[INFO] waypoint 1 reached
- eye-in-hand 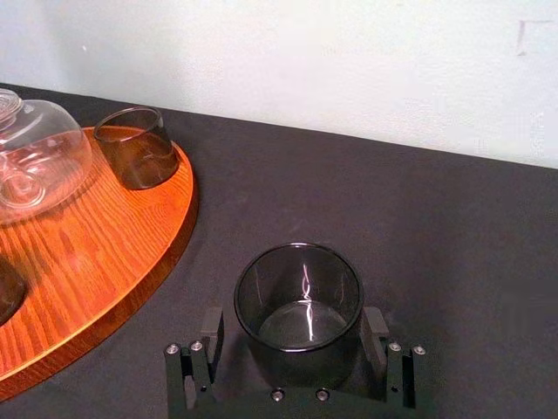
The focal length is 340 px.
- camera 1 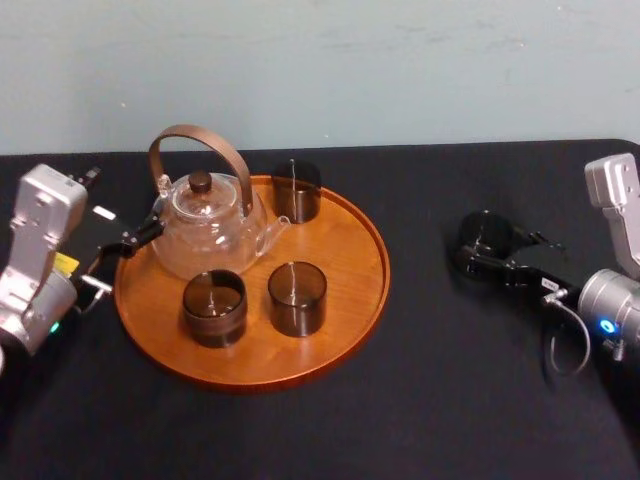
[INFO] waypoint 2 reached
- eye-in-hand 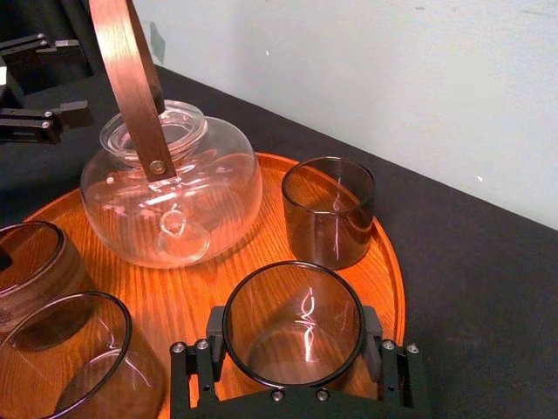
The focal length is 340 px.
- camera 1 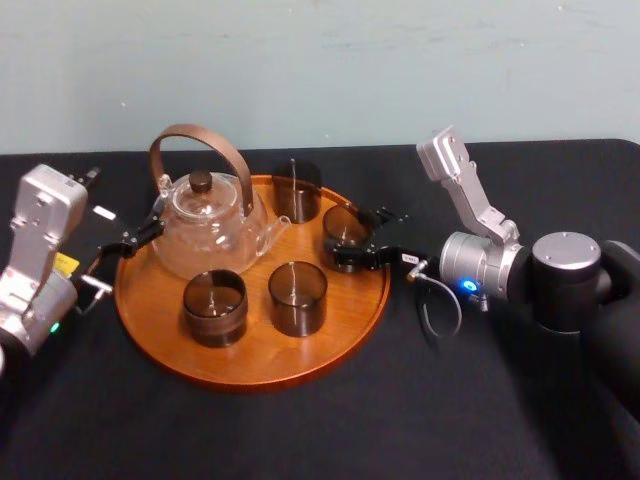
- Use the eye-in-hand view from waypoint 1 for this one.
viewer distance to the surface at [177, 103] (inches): 19.2
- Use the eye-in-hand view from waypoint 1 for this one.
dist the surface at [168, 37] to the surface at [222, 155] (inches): 6.9
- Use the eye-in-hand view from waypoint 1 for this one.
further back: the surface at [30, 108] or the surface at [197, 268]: surface at [30, 108]
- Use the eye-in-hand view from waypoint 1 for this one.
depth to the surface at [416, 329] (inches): 8.3
